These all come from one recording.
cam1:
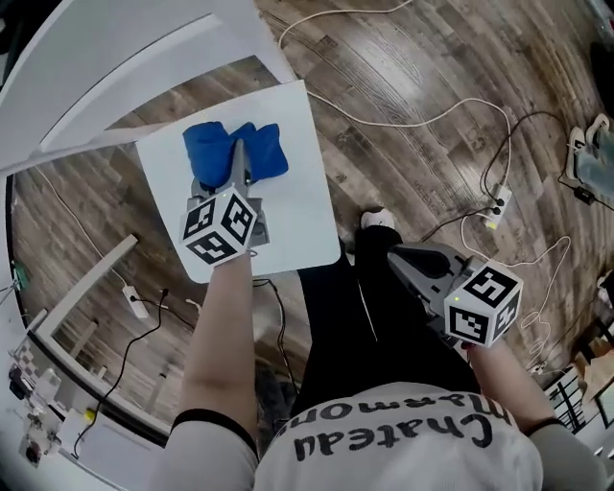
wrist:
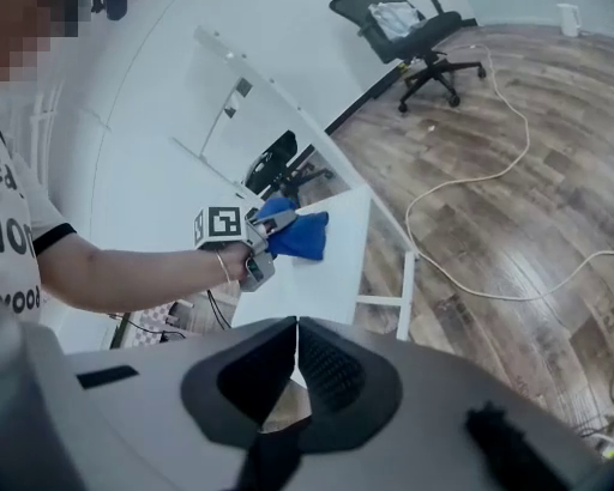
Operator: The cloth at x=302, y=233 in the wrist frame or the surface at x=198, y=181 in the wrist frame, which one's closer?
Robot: the cloth at x=302, y=233 in the wrist frame
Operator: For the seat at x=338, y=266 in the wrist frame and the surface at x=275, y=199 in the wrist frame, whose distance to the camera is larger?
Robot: the surface at x=275, y=199 in the wrist frame
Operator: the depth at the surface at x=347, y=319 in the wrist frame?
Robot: 10.5 in
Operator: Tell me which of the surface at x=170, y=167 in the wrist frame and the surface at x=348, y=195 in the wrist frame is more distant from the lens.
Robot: the surface at x=170, y=167 in the wrist frame
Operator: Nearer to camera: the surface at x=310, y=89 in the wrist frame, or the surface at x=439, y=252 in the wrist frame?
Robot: the surface at x=439, y=252 in the wrist frame
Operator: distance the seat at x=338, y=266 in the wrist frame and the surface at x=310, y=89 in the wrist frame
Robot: 74.3 in
